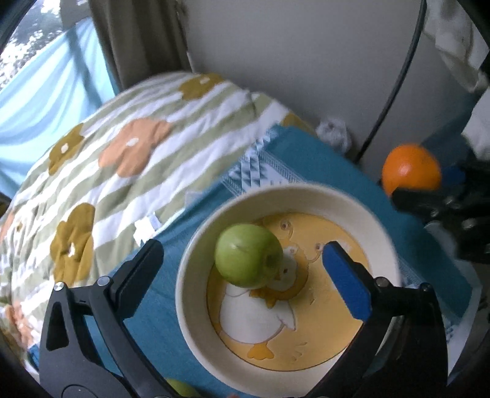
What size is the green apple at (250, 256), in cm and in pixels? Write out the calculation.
Actual size ≈ 5.0 cm
Opposite edges: (215, 247), (280, 264)
Apparent size = √((280 − 215)² + (264 − 247)²) = 67 px
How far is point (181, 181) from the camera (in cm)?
46.3
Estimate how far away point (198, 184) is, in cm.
44.6
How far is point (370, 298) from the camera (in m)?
0.052
